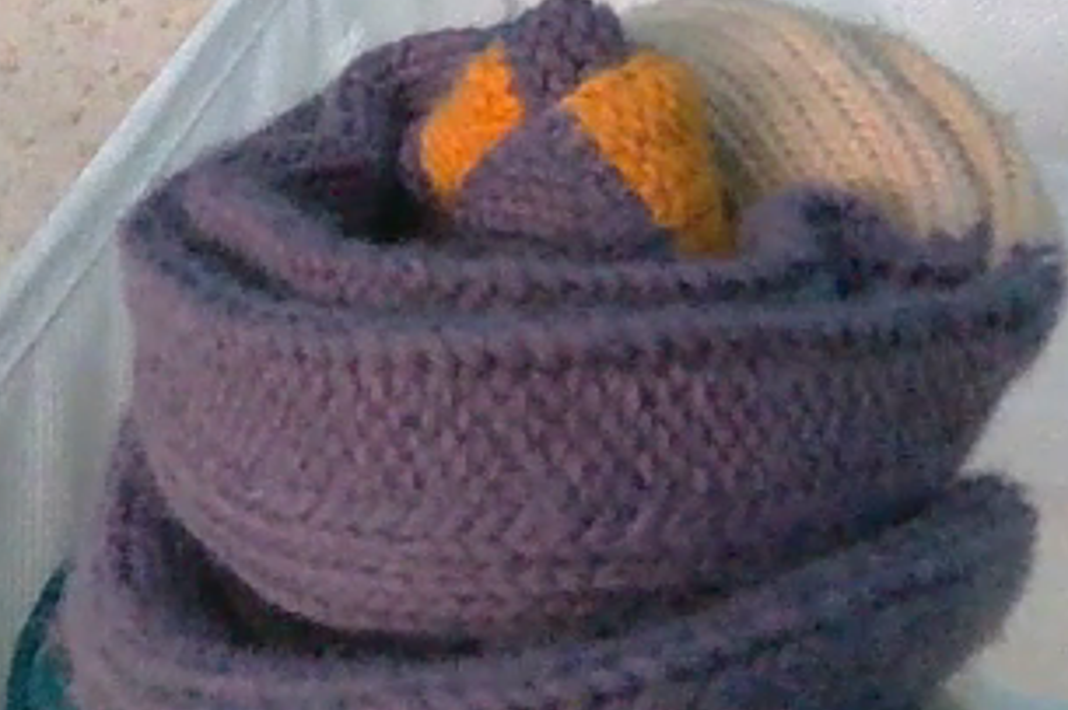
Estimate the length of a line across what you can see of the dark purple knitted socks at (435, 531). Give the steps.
True span ≈ 4.1 cm
Endpoints: (111, 489), (1010, 606)
Apparent span = √((1010 - 111)² + (606 - 489)²) = 907 px
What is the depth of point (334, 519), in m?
0.05
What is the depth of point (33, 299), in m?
0.21
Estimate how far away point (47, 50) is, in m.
0.39
